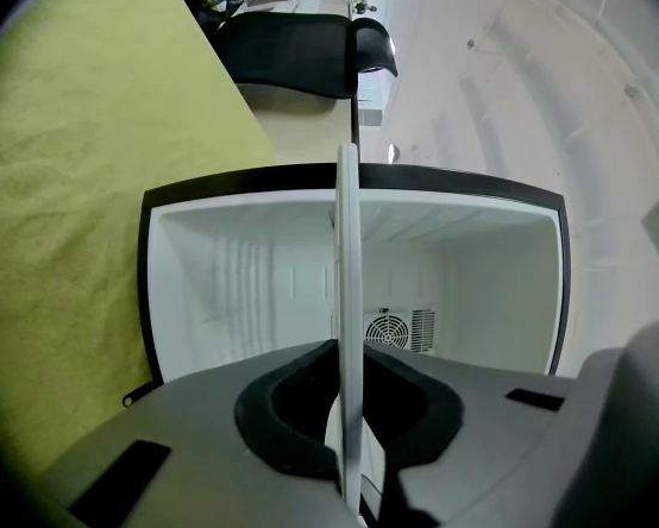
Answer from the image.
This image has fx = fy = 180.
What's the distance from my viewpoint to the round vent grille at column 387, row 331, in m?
0.300 meters
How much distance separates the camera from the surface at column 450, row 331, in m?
0.288 meters
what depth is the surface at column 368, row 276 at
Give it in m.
0.304 meters
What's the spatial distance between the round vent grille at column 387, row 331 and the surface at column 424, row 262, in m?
0.141 meters
